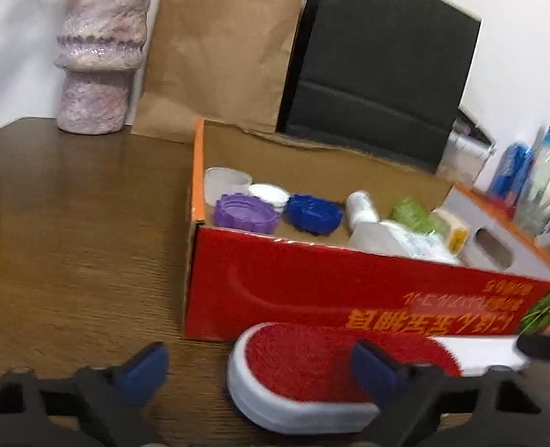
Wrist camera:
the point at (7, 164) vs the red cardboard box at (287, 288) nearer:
The red cardboard box at (287, 288).
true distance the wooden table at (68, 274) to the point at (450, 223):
36.6 cm.
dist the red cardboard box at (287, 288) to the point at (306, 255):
2.0 cm.
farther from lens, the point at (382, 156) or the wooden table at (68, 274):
The point at (382, 156).
